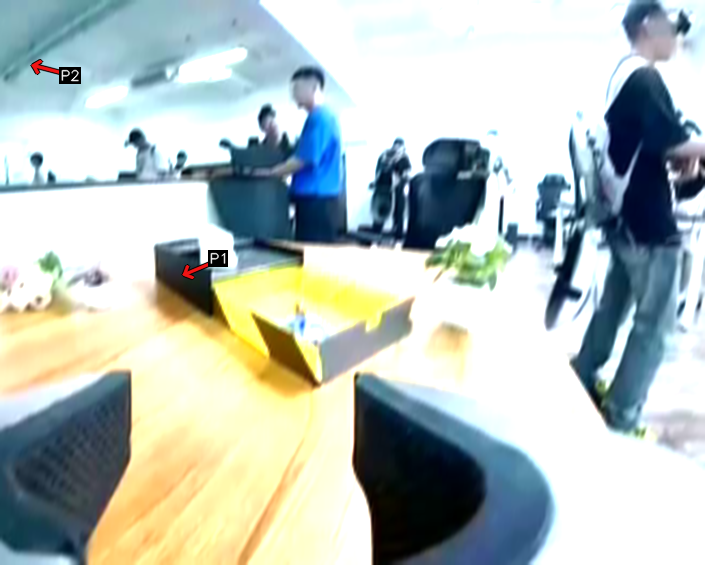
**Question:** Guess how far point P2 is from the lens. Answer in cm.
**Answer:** 278

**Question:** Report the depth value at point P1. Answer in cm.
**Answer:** 51

